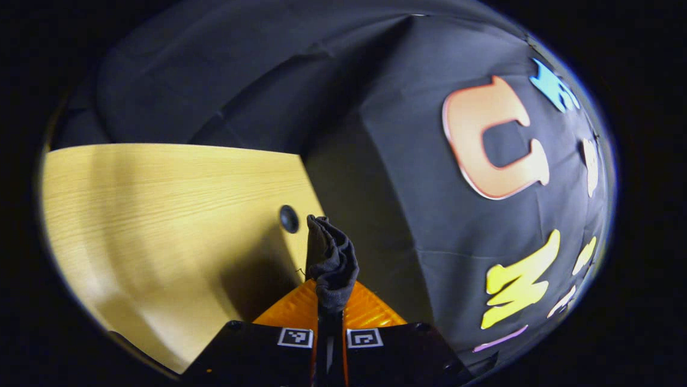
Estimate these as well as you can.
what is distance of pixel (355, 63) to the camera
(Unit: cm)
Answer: 35.7 cm
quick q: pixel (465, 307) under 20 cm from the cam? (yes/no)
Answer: No
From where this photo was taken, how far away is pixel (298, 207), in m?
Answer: 0.403 m
